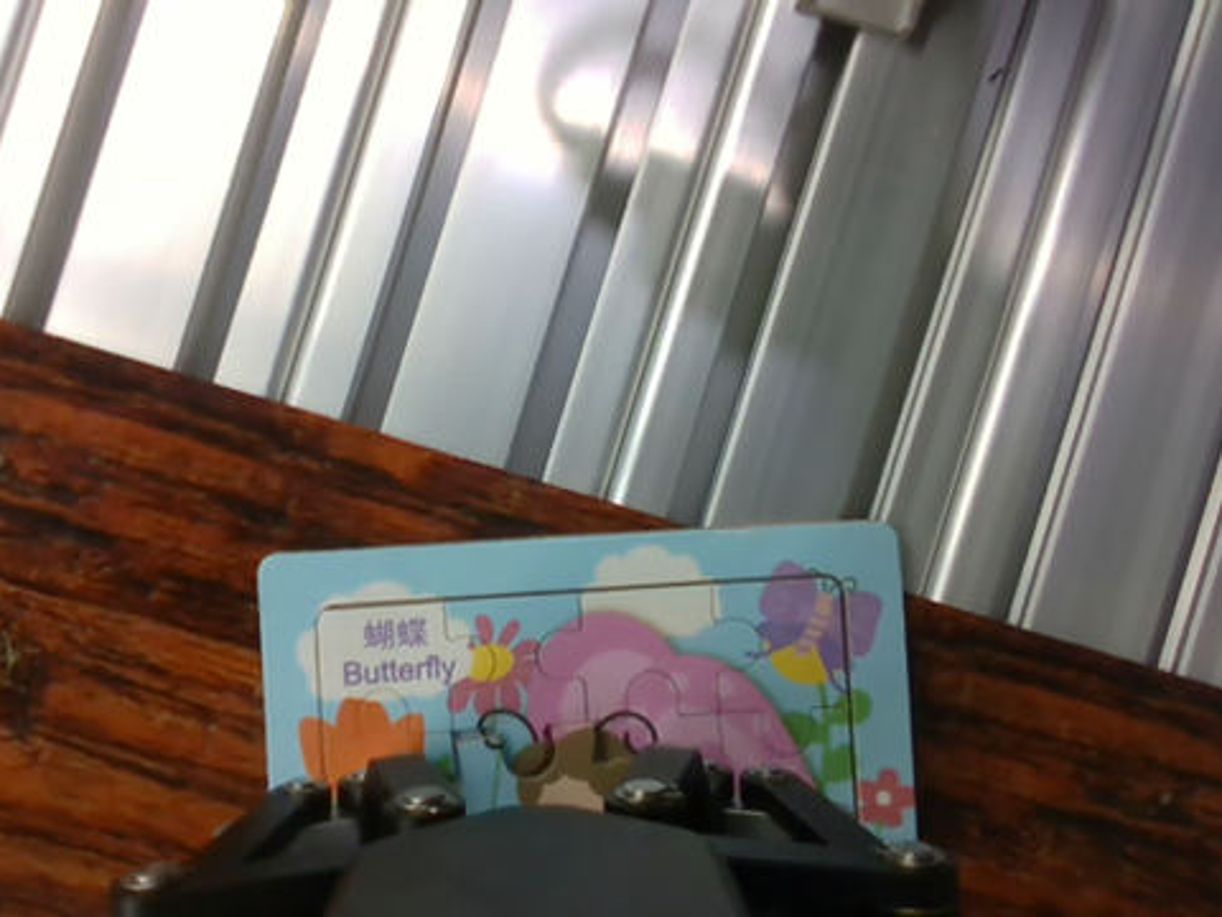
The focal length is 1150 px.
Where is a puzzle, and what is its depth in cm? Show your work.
Location: (505, 658)
Endpoints: (267, 712), (906, 679)
Size in pixels = √((906 − 267)² + (712 − 679)²) = 640 px
True size ≈ 14.7 cm
Depth = focal length × true size ÷ size in pixels = 1150 × 14.7 ÷ 640 = 26.4 cm
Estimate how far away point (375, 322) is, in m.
0.270
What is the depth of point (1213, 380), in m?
0.278
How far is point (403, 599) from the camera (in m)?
0.264
